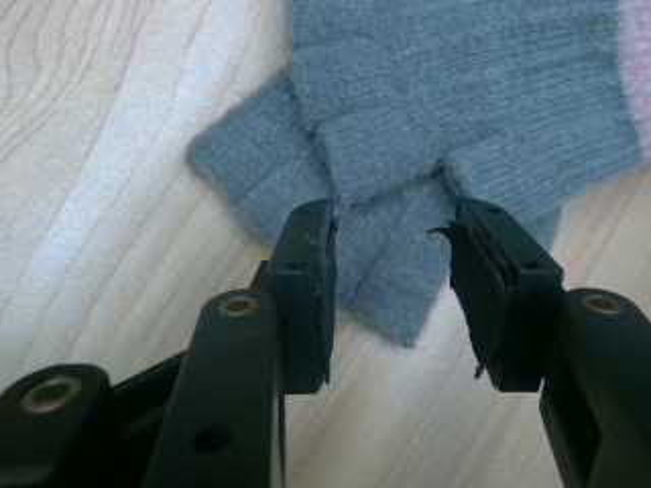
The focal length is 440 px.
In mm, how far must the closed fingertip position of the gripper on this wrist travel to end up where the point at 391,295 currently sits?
32

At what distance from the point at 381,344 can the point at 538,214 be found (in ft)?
0.22

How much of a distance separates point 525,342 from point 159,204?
0.370 ft

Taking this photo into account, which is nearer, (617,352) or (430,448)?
(617,352)

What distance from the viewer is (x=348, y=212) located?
0.14 m

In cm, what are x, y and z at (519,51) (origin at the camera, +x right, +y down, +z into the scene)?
(6.1, -6.1, 13.4)

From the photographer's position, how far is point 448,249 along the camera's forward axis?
14.3cm

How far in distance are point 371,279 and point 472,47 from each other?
0.08 m

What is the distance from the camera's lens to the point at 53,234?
138 millimetres

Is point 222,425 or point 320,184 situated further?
point 320,184

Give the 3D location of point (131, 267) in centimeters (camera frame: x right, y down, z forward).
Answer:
(-5.8, 0.7, 13.9)

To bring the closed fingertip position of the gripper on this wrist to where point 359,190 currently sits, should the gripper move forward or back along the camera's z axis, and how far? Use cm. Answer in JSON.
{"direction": "forward", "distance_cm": 2.5}

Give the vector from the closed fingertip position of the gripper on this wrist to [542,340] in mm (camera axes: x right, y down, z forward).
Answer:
(19, 16, -34)

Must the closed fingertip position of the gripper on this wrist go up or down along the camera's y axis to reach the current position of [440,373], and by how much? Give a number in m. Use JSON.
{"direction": "down", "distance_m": 0.041}

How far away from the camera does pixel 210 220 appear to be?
143 mm

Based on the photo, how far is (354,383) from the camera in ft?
0.47

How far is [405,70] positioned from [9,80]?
0.12 meters

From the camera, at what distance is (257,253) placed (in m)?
0.14

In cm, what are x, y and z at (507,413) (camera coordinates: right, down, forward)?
(6.2, 5.8, 14.5)

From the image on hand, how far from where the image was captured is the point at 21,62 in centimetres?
14.3

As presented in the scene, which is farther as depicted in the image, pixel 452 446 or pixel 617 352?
pixel 452 446

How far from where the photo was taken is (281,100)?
0.472ft

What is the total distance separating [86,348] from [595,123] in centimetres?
17.1

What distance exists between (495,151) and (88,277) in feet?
0.43

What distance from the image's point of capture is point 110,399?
0.06m
